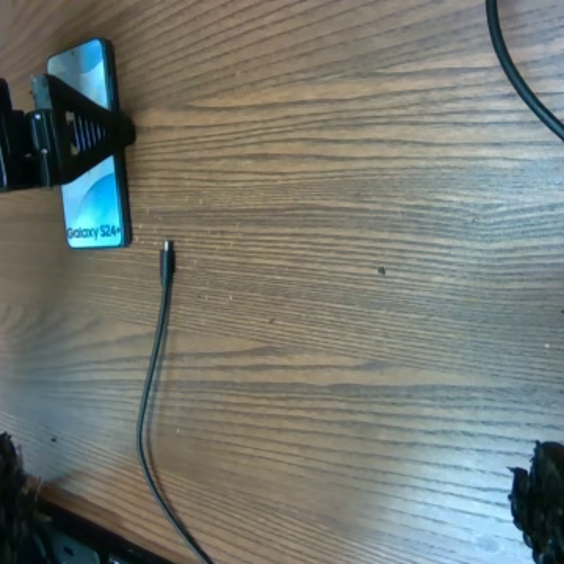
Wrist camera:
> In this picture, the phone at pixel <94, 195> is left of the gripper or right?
Easy: left.
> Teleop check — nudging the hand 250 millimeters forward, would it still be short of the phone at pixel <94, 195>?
yes
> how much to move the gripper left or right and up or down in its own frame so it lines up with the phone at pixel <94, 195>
The gripper should go 151 millimeters to the left and 34 millimeters down.
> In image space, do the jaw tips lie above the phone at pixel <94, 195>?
No.
